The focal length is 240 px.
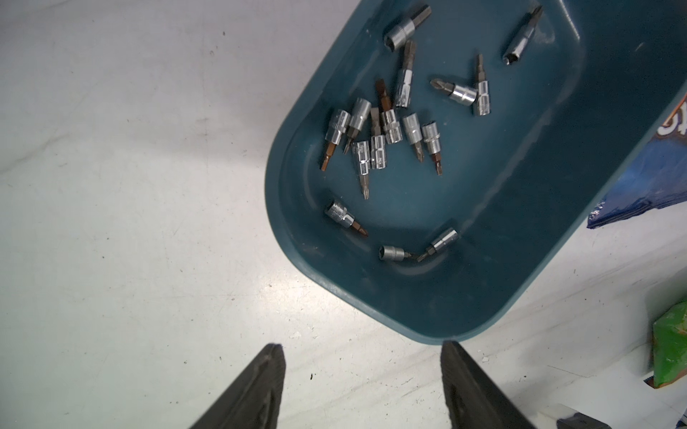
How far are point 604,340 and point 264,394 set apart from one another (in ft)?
1.40

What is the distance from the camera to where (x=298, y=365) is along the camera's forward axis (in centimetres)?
20.8

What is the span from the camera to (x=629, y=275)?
277 millimetres

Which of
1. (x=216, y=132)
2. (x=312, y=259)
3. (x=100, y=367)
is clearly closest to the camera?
(x=312, y=259)

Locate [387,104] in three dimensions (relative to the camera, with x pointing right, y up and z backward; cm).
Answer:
(2.4, 6.8, -16.0)

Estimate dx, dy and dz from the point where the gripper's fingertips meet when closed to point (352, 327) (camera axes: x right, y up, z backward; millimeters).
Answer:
(2, -42, -115)

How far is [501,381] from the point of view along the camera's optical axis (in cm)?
27.9

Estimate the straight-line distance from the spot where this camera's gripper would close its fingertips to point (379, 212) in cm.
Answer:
10.5

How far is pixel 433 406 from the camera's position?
10.40 inches

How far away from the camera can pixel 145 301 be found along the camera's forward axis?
0.540 feet

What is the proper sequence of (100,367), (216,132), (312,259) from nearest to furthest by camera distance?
(312,259) → (216,132) → (100,367)

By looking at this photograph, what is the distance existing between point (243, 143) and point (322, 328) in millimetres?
149

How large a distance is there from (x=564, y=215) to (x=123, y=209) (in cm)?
27.5

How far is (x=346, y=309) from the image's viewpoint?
0.671ft

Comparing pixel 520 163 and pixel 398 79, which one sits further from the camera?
pixel 520 163

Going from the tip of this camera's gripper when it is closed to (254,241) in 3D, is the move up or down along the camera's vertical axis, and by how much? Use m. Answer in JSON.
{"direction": "up", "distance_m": 0.032}

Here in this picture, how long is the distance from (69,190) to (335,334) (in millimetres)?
198

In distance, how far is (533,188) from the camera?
0.588ft

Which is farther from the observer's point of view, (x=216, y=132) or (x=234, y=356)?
(x=234, y=356)

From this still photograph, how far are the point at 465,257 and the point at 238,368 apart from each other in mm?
203

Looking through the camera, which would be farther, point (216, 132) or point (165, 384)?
point (165, 384)

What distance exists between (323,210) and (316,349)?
0.12 m

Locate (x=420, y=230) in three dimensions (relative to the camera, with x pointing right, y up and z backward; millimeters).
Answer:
(57, -13, -197)

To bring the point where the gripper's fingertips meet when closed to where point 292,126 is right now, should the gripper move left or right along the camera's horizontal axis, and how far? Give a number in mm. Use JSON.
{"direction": "left", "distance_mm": 24}

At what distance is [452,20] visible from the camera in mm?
159

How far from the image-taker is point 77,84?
12.7 centimetres

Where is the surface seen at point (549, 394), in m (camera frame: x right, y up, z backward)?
(0.256, -0.218, -0.310)
